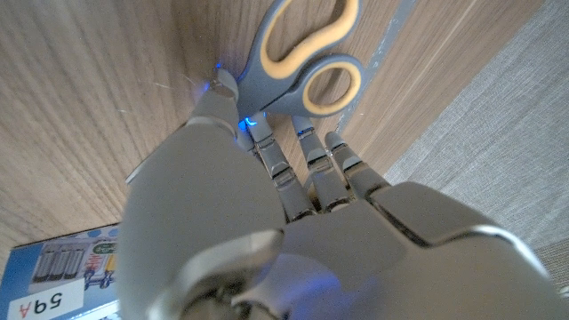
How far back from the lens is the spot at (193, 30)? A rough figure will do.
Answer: Approximately 11 centimetres
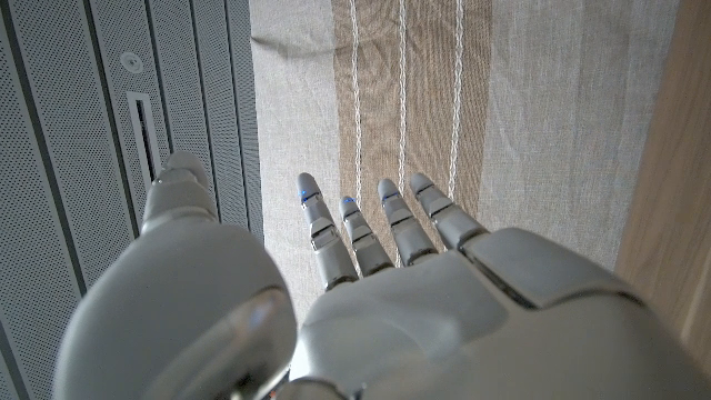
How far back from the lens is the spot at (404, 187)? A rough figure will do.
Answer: Approximately 57 centimetres
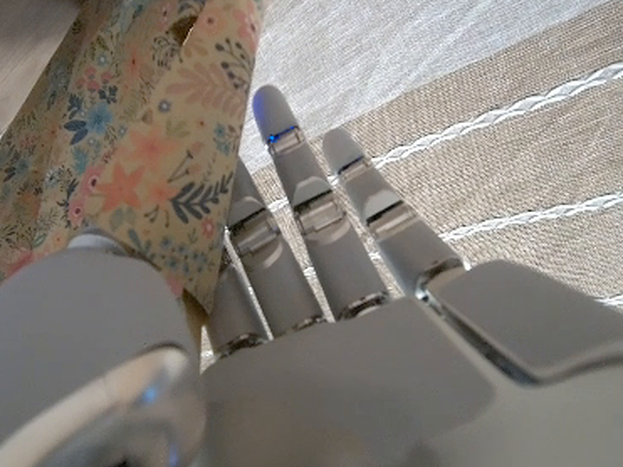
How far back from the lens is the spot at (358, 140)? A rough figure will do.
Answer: Approximately 45 centimetres
